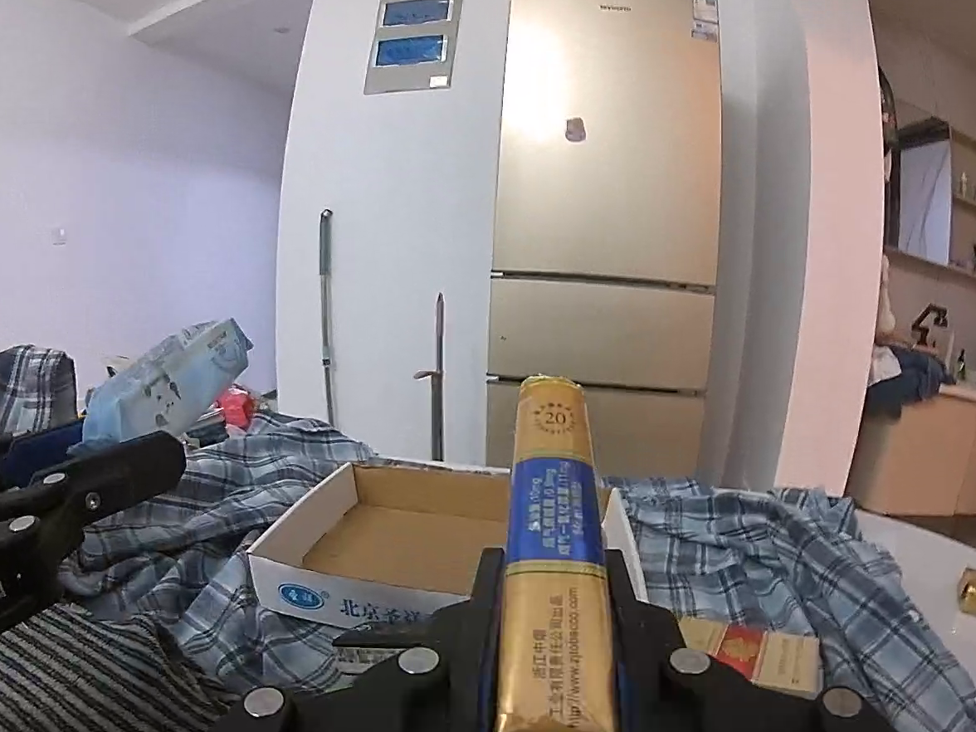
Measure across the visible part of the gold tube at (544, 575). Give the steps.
True size ~ 1.8 cm
Opposite edges: (505, 575), (605, 575)
Size in pixels = 605 - 505 = 100 px
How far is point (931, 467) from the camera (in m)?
1.23
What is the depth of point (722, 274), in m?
1.60
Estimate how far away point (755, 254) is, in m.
1.51
